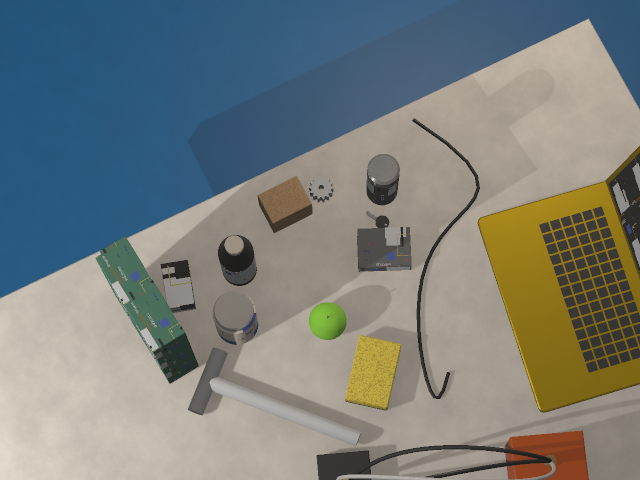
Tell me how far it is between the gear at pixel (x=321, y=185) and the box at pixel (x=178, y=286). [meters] Around 0.30 m
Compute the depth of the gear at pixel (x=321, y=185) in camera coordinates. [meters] Around 3.18 m
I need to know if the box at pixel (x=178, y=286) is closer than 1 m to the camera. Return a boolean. False
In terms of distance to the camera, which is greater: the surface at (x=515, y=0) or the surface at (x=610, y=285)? The surface at (x=515, y=0)
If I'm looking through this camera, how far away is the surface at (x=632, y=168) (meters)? Around 3.06 m
